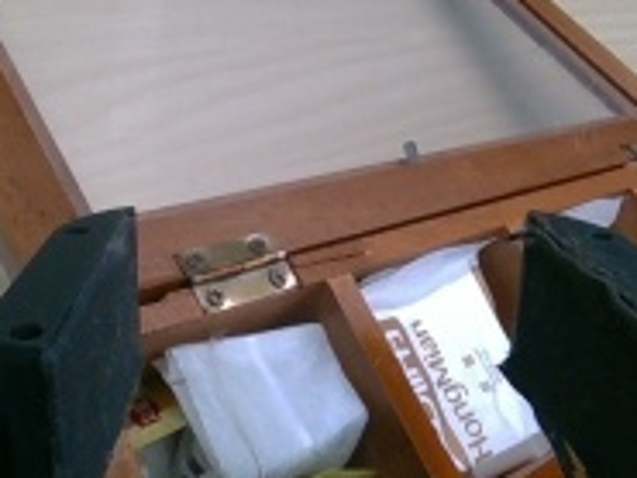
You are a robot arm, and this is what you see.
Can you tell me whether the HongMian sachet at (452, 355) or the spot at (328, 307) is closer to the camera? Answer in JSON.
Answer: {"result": "spot at (328, 307)"}
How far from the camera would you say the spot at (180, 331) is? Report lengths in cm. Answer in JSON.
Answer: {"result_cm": 14.9}
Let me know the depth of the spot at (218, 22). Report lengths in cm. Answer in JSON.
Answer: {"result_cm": 27.5}
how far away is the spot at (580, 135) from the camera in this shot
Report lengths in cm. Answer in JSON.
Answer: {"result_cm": 25.6}
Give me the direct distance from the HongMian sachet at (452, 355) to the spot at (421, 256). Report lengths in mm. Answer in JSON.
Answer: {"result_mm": 28}
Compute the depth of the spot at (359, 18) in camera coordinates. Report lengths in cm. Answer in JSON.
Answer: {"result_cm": 31.8}
